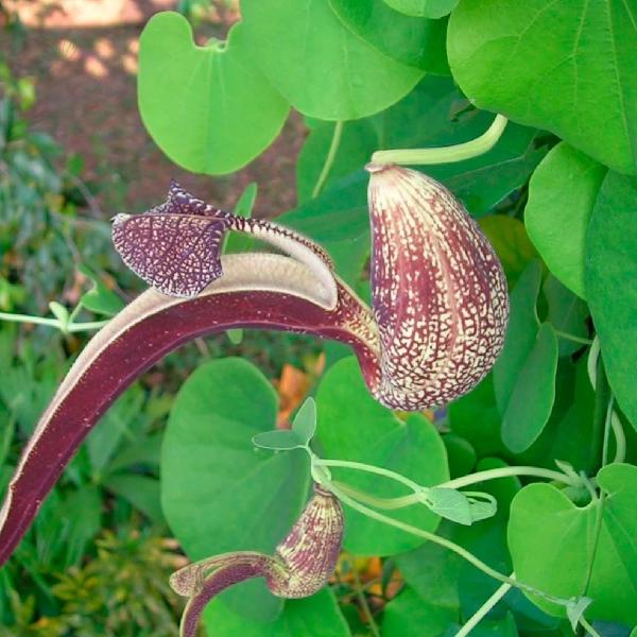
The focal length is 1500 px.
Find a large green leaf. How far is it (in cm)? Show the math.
Position in the image: (229, 474)
Opposite edges: (214, 361), (251, 616)
Size in the image = √((251 - 214)² + (616 - 361)²) = 258 px
Real size ≈ 7.3 cm
Distance = focal length · real size / size in the image = 1500 · 7.3 / 258 = 42.4 cm
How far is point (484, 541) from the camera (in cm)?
38.2
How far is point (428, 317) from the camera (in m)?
0.304
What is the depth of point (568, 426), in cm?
38.3
